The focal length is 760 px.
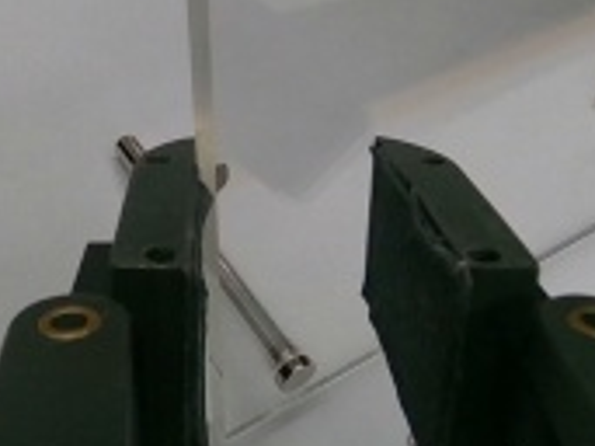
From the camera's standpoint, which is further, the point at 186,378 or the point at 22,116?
the point at 22,116

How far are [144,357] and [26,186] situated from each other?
10.3 cm

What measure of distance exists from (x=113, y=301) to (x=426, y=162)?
0.046 m

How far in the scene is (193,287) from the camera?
0.078 m

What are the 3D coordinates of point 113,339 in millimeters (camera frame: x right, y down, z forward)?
(-17, 11, 69)

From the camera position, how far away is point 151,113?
184 mm

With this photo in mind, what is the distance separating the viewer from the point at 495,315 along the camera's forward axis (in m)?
0.079

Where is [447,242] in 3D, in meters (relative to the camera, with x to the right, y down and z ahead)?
(0.016, 0.002, 0.083)

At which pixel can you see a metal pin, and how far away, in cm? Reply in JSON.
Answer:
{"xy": [255, 322], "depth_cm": 16.1}

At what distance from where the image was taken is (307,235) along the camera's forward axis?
174mm

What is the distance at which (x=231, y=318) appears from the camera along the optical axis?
0.530 ft

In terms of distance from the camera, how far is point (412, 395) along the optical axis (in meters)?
0.093

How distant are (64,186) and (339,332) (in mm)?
70

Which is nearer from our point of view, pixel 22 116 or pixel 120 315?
pixel 120 315

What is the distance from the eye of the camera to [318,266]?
0.171 m

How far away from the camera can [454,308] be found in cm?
8.0

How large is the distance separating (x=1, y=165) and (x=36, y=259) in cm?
2.7
